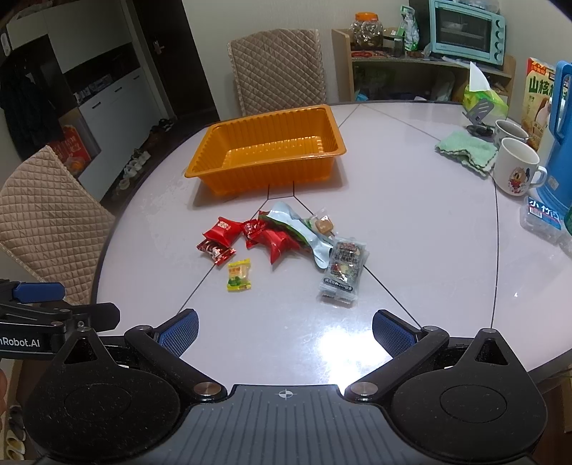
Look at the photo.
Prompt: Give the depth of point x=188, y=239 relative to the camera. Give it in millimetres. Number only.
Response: 429

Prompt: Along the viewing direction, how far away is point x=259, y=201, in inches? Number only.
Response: 18

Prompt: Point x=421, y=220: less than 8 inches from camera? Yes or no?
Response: No

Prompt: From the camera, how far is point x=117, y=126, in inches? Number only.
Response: 80

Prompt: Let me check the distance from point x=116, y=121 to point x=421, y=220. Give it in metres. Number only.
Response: 2.76

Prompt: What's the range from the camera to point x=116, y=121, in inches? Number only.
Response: 79

